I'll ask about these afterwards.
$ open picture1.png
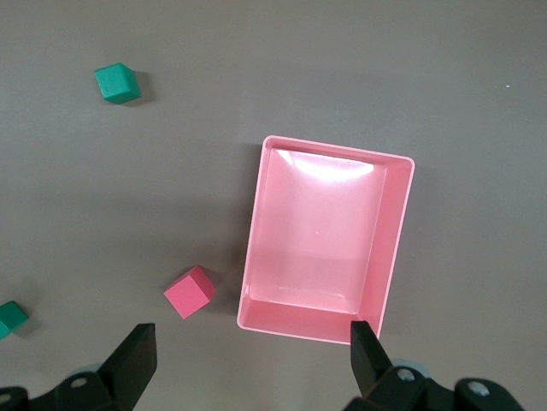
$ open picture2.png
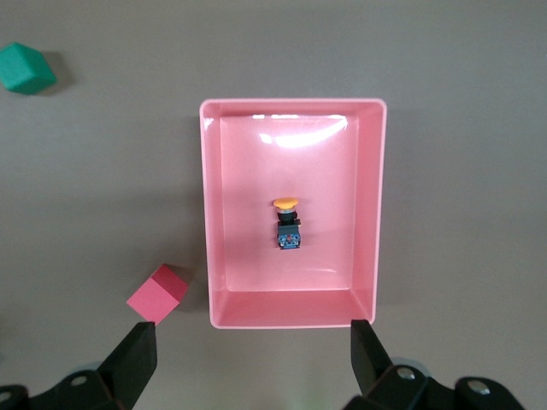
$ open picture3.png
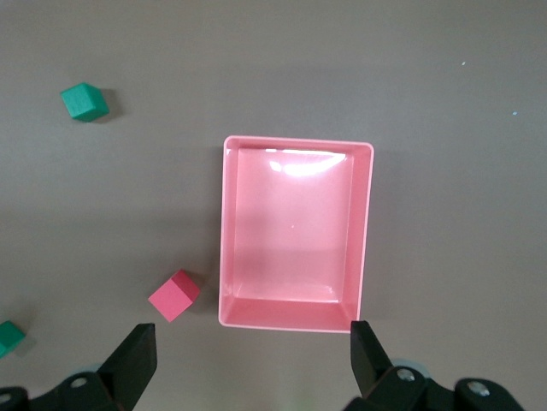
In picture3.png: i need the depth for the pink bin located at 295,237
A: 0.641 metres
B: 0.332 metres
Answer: A: 0.641 metres
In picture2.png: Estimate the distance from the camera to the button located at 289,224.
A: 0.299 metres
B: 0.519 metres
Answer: B: 0.519 metres
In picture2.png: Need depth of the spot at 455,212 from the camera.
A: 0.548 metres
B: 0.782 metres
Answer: A: 0.548 metres
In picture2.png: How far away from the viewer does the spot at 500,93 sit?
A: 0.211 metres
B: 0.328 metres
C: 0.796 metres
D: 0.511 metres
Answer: D: 0.511 metres
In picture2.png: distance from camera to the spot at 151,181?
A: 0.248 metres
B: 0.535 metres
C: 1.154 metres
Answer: B: 0.535 metres
